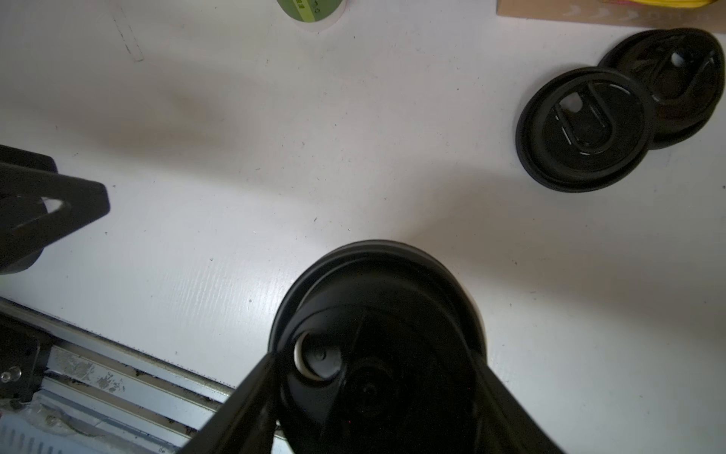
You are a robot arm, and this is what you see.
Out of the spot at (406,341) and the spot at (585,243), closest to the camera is the spot at (406,341).
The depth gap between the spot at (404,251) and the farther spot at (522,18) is twelve centimetres.
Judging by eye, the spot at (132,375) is twenty-five centimetres from the camera.
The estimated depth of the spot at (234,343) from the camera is twenty-four centimetres.
